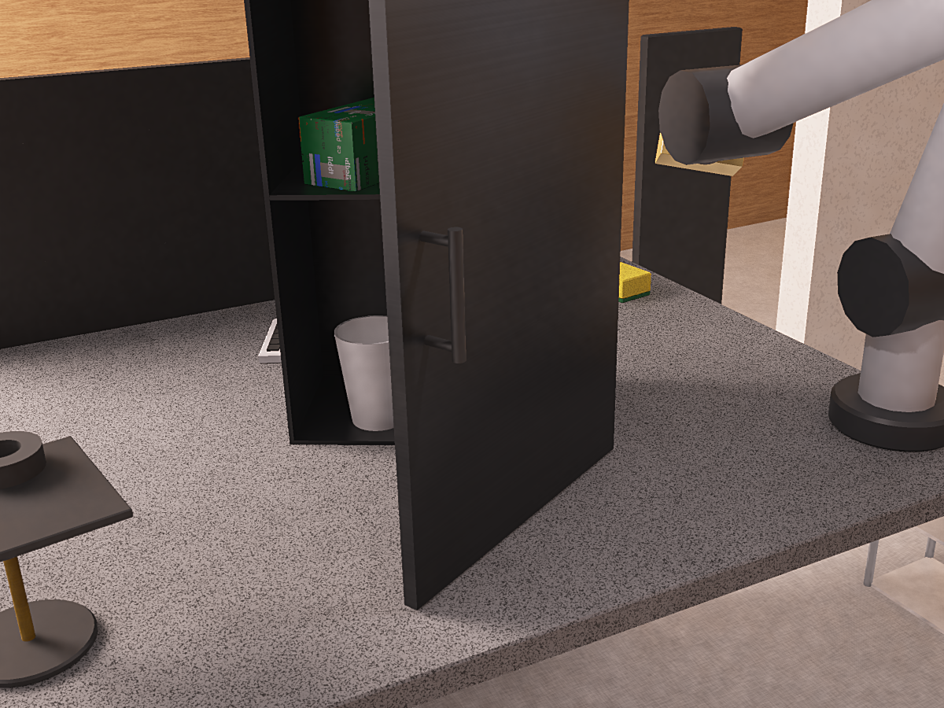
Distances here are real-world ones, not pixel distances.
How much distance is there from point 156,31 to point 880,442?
2732mm

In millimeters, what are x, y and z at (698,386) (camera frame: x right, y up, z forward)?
(276, -40, 1275)

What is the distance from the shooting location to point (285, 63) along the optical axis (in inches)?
43.92

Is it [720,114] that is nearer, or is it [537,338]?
[537,338]

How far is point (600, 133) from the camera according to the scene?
0.958m

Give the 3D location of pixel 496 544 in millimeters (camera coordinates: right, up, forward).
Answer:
(23, -176, 965)

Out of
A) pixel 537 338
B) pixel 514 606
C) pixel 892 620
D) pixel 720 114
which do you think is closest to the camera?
pixel 514 606

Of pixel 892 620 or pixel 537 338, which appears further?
pixel 892 620

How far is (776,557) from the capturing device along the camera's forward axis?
95.3cm

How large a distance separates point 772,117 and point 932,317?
26.8 cm

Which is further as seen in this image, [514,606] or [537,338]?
[537,338]

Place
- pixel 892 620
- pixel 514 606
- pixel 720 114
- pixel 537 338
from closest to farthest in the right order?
pixel 514 606, pixel 537 338, pixel 720 114, pixel 892 620

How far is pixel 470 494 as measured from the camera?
909 mm

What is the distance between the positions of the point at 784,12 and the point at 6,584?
163.46 inches

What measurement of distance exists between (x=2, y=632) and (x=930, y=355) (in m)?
0.926

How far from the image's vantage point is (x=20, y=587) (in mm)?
827

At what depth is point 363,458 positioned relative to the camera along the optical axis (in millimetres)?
1129

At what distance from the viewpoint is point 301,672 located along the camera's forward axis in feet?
2.675

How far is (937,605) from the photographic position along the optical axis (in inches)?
84.01

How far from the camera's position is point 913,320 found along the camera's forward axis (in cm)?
106.0

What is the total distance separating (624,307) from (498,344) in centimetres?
66.7

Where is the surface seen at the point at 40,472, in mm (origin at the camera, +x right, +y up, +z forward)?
(-345, -95, 839)

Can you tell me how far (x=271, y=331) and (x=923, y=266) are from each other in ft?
2.707
